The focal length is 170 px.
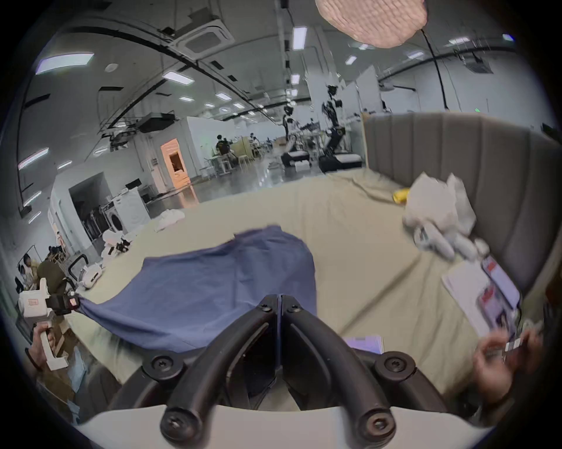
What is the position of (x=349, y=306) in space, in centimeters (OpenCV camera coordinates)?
(12.5, 14.9, 26.5)

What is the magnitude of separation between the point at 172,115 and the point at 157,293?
8.064 metres

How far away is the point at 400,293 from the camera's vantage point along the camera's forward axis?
0.248 metres

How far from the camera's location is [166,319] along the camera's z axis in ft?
0.982

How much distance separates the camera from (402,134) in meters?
0.520

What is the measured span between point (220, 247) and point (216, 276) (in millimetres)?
130

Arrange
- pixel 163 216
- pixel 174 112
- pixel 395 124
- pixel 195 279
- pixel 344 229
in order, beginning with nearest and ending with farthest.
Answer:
pixel 195 279
pixel 344 229
pixel 395 124
pixel 163 216
pixel 174 112

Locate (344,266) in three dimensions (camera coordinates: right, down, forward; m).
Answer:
(0.144, 0.094, 0.354)

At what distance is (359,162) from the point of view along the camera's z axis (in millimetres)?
2314

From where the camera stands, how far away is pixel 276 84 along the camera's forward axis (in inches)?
222.83

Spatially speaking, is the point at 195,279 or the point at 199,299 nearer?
the point at 199,299

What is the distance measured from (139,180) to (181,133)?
9.131 feet

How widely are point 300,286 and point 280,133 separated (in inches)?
287.61

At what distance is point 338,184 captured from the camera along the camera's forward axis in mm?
811

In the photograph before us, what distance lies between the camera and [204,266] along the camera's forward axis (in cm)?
45.9

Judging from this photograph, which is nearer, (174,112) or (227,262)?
(227,262)

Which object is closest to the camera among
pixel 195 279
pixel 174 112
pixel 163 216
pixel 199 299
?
pixel 199 299

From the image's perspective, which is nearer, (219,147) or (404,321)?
(404,321)

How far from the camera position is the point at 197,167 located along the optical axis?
626.3cm

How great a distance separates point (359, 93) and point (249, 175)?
337.8cm

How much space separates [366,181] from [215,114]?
25.596 ft

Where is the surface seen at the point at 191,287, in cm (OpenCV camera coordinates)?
(-24.3, 17.0, 39.0)

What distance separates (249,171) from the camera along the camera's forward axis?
497.9 centimetres
